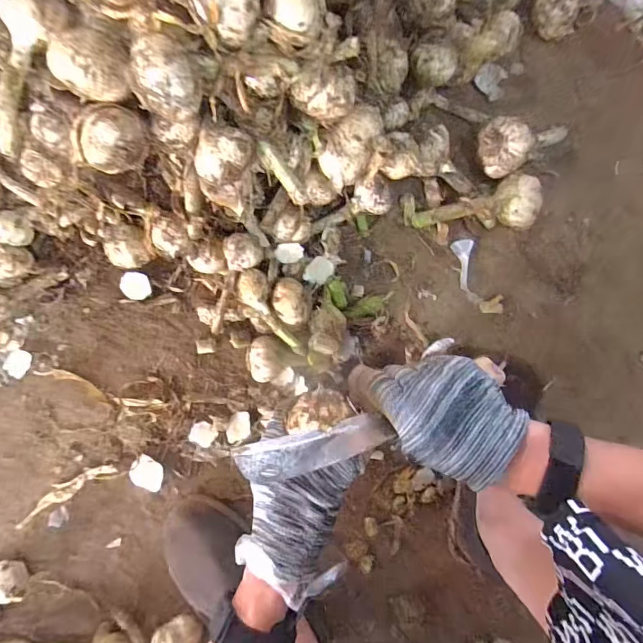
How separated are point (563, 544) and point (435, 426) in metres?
0.097

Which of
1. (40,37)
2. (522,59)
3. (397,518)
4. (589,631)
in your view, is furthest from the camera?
(522,59)

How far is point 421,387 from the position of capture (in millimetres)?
290

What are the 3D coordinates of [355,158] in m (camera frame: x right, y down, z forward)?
(0.033, -0.160, 0.409)

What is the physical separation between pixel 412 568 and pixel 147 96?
57.2 cm

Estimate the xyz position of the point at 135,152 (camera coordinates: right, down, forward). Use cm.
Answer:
(-15.1, -13.8, 33.8)

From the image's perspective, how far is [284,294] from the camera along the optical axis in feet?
1.460

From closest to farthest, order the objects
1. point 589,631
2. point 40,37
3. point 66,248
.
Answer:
1. point 589,631
2. point 40,37
3. point 66,248

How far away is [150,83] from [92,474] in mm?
411

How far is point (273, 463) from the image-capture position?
0.272m

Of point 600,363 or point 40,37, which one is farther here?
point 600,363

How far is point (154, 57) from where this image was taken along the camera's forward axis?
11.13 inches

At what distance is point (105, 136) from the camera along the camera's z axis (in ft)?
1.034

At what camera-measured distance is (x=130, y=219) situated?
0.412 m

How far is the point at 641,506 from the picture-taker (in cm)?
26.9

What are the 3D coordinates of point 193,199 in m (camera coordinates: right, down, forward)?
(-0.117, -0.112, 0.380)

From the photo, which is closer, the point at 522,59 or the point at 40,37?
the point at 40,37

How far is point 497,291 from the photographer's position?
0.549 m

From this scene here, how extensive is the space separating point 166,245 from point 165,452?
0.779 ft

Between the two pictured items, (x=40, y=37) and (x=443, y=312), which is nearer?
(x=40, y=37)

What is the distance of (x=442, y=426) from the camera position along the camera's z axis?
27.8cm

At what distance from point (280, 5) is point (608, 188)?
0.511 m

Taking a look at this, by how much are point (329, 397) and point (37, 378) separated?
35.3 cm
